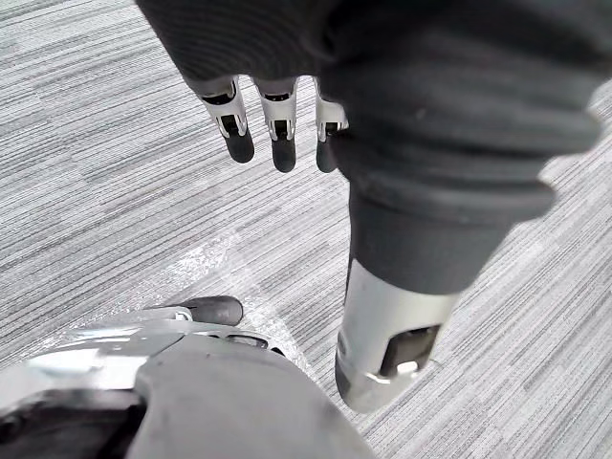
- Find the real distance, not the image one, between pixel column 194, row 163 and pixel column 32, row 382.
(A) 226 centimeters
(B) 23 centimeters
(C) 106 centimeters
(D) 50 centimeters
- D
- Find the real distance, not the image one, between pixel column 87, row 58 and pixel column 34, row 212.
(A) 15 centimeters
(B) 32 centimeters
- B
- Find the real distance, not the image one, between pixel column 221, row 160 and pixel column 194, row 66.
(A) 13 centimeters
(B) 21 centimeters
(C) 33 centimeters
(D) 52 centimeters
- D
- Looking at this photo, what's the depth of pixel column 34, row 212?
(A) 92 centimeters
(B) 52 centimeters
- B
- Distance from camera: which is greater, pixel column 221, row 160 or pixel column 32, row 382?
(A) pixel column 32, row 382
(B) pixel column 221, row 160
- B
